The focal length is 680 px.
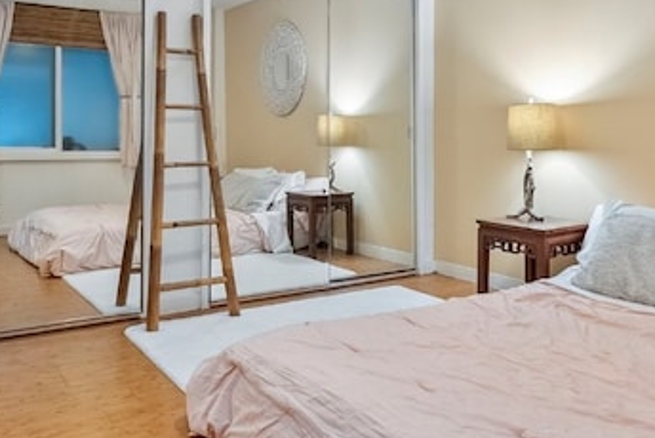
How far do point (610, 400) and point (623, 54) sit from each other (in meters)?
2.41

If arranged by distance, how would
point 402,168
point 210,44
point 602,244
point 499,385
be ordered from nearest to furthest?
point 499,385, point 602,244, point 210,44, point 402,168

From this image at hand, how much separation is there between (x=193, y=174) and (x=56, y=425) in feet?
5.84

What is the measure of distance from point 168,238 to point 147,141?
22.2 inches

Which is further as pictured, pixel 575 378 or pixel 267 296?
pixel 267 296

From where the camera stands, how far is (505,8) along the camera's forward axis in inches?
162

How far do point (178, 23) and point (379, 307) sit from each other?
1.97 metres

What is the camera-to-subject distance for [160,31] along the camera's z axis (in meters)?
3.67

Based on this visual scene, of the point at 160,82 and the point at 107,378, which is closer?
the point at 107,378

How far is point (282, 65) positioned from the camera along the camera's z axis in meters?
4.67

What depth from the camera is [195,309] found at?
3999 millimetres

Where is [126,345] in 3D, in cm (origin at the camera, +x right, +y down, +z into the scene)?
(-97, 61, 336)

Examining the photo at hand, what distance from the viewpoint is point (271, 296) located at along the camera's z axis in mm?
4307

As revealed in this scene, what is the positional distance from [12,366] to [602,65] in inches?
128

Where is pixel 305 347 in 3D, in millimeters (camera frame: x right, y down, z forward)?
(-64, 388, 2087)

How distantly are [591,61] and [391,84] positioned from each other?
1.54 meters

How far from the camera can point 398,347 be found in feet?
6.75

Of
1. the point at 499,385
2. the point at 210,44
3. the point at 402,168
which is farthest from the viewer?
the point at 402,168

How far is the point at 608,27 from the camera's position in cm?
350

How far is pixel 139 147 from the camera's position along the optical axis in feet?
12.5

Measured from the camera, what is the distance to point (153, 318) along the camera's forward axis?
357 centimetres

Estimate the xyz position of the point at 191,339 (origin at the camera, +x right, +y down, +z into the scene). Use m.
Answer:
(-0.66, 0.59, 3.38)
